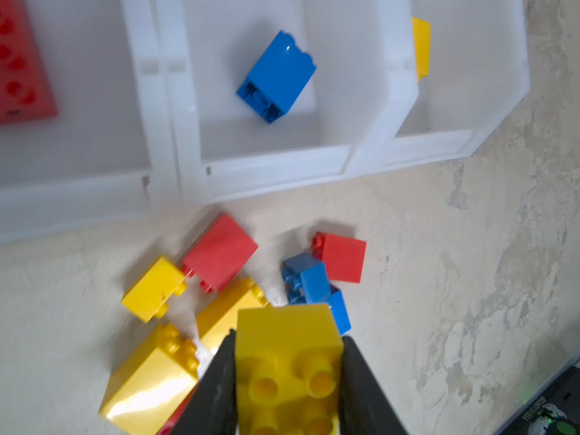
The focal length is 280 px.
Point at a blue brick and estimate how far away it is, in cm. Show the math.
Pixel: (279, 76)
Endpoints: (255, 111), (299, 49)
Size in the image = sqrt((299 - 255)**2 + (111 - 49)**2) = 76 px
Physical size ~ 4.8 cm
Depth = focal length * physical size / size in the image = 280 * 4.8 / 76 = 17.7 cm
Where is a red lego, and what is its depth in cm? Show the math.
Pixel: (341, 251)
Endpoints: (313, 253), (363, 262)
Size in the image = sqrt((363 - 313)**2 + (262 - 253)**2) = 51 px
Physical size ~ 4.2 cm
Depth = focal length * physical size / size in the image = 280 * 4.2 / 51 = 23.1 cm
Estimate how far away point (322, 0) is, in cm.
19.4
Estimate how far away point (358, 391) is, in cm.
6.9
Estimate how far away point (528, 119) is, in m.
0.336
